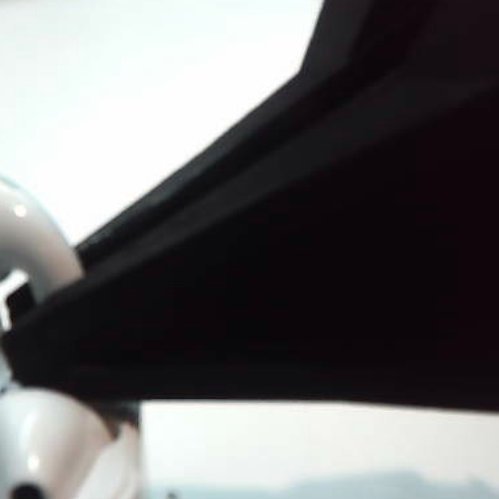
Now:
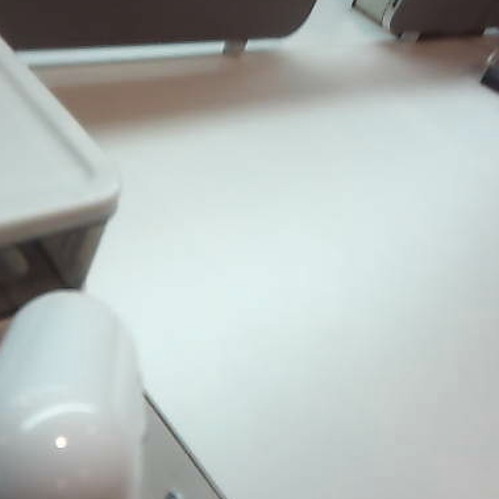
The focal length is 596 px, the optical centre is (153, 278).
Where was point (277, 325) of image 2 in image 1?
[32, 153]
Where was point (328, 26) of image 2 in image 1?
out of view
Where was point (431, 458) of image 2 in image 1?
hidden
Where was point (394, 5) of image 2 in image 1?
out of view
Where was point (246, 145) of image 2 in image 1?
[1, 25]
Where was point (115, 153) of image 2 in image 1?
out of view
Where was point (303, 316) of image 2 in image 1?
[60, 144]
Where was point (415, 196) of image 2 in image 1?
[176, 51]
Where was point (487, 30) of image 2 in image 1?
out of view
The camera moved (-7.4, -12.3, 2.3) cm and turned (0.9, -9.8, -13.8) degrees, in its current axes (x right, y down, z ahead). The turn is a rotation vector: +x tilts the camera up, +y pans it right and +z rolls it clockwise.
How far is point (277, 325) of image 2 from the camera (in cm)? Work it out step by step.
Same point in image 1: (32, 153)
Lens distortion: small
Corrected for the turn = (32, 153) rotated by (-0.9, 9.8, 13.8) degrees = (166, 152)
Parallax in y = 152 - 325 = -173 px
Pixels from centre = 152 - 278 = -126 px
Depth = (focal length * move down - pixels from centre * move ahead) / parallax = (596 * (-12.3) - (-126) * 2.3) / (-173) = (-7330.8 - (-289.8)) / (-173) = -7041 / (-173) = 40.7 cm
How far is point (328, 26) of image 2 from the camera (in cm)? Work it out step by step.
Same point in image 1: out of view, so can't triangulate
Depth by eye ≈ 87.6 cm
